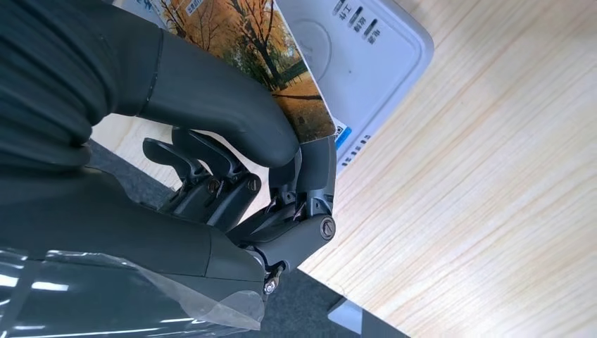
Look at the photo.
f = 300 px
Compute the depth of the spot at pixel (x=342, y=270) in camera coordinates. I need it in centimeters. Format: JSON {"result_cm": 23.1}
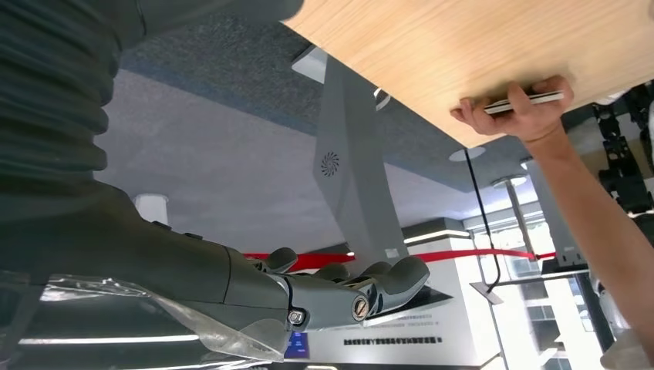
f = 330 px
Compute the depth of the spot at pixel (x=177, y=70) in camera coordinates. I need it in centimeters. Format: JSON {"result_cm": 138.2}
